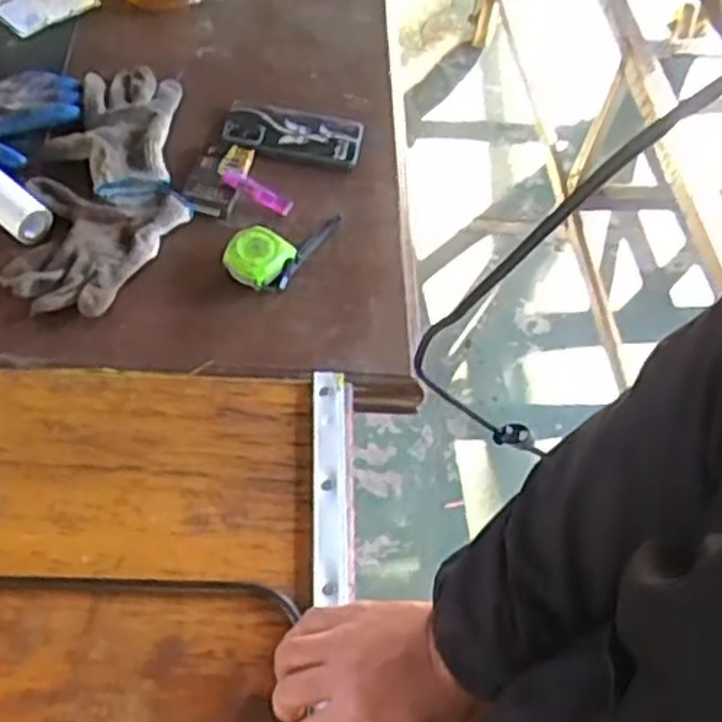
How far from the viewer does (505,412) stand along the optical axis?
1.70 m

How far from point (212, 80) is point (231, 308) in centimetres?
34.2

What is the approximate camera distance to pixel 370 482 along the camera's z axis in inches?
61.19

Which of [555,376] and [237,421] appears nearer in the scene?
[237,421]

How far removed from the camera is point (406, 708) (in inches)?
21.83

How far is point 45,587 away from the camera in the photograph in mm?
662

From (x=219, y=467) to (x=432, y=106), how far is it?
163.5cm

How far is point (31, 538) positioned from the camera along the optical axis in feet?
2.25

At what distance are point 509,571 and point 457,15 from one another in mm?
2166

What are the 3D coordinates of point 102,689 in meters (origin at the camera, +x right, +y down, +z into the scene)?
(-0.191, 0.242, 0.624)

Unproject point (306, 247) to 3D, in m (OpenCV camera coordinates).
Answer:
(-0.055, -0.116, 0.869)

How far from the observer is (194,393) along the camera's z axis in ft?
2.53

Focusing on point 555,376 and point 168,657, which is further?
point 555,376

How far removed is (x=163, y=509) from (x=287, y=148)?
0.44 metres

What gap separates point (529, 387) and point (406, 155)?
0.77 meters

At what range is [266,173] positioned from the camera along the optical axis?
0.92 meters

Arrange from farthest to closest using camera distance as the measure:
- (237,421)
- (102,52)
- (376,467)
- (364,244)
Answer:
1. (376,467)
2. (102,52)
3. (364,244)
4. (237,421)

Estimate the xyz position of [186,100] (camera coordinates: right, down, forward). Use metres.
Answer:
(-0.205, -0.305, 0.995)

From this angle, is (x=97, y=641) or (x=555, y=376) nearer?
(x=97, y=641)

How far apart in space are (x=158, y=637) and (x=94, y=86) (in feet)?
2.04

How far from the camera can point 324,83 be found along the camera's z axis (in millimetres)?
1008

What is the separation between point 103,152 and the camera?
0.87 meters

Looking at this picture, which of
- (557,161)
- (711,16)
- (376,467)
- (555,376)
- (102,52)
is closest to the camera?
(102,52)
